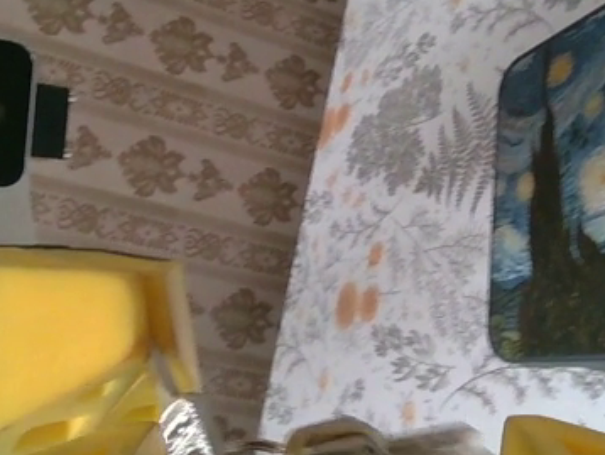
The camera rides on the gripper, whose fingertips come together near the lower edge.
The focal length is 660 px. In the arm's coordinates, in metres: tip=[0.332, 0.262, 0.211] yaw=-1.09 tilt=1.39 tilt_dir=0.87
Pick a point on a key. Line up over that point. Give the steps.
Key: pixel (183, 449)
Spot straight below the gripper: right of the image
Offset right in the image ≈ -0.020 m
Offset up in the image ≈ 0.003 m
Image right, in the arm's axes = (cos(yaw), sin(yaw)) = (cos(-1.09), sin(-1.09)) = (0.462, -0.887)
Image up, in the arm's axes = (-sin(yaw), cos(yaw)) = (0.887, 0.462)
Move = offset right × image right + offset up × image up = -0.020 × (0.462, -0.887) + 0.003 × (0.887, 0.462) = (-0.007, 0.019) m
New position = tip + move = (0.332, 0.262) + (-0.007, 0.019) = (0.325, 0.281) m
Distance to move = √((-0.007)² + 0.019²) = 0.02025 m
Lined up to begin with (within 0.02 m)? 0.02025 ≥ 0.02, so no
